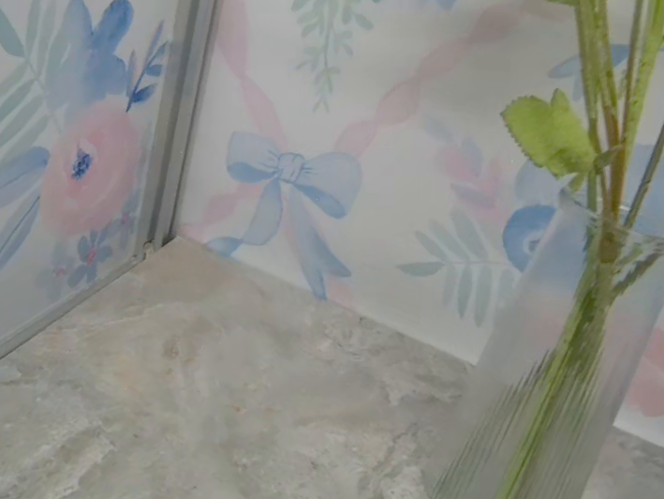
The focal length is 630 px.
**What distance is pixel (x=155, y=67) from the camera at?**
57.9 cm

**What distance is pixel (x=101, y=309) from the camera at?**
49.0 cm

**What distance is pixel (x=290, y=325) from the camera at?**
56.2 cm

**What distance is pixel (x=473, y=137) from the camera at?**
58.9 cm

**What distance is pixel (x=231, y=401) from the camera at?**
45.1 cm

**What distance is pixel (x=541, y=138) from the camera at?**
29.7 cm

